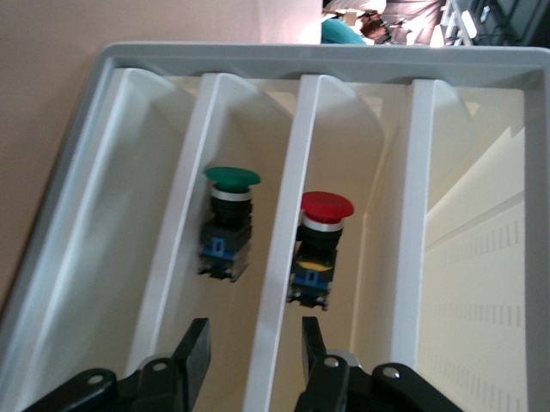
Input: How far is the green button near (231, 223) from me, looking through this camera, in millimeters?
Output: 235 millimeters
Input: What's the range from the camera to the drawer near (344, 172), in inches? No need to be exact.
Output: 12 inches
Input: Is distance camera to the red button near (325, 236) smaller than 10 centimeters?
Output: No
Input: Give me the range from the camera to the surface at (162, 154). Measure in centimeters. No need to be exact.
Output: 29 centimeters
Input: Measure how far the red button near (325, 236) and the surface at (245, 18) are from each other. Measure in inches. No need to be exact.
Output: 17 inches
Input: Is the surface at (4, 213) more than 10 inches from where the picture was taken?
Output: No
